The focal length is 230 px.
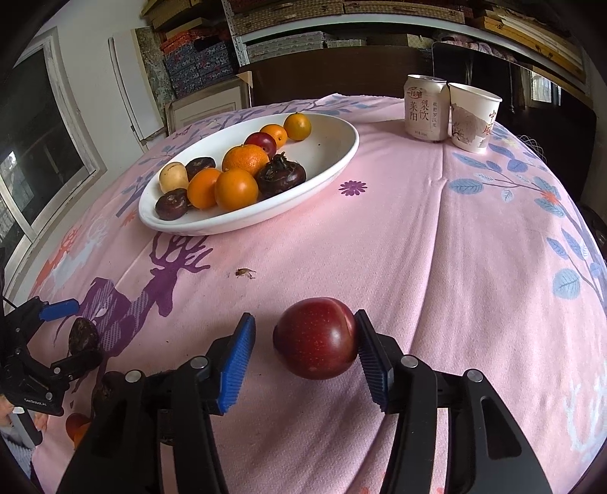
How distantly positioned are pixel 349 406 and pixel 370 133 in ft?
1.04

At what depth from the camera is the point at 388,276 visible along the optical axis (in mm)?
140

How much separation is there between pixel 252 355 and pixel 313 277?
0.204 feet

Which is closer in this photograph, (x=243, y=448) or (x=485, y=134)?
(x=243, y=448)

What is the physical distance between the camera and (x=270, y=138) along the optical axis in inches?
9.22

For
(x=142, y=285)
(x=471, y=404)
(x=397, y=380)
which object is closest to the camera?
(x=471, y=404)

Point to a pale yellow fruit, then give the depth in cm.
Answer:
(173, 176), 21.7 cm

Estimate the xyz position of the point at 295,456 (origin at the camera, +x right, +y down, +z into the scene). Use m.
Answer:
(-0.004, 0.095, 0.083)

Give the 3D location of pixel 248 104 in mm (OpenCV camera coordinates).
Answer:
(-287, -783, 972)

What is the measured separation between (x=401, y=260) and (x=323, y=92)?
3.529 feet

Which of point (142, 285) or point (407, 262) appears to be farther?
point (142, 285)

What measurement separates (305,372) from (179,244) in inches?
6.81

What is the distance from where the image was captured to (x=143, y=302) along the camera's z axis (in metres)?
0.16

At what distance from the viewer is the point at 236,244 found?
18.4 centimetres

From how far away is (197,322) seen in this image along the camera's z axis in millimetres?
143

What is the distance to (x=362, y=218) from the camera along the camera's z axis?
177mm

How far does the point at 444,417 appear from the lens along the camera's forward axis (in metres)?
0.08

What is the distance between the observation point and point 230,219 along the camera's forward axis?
0.15 m
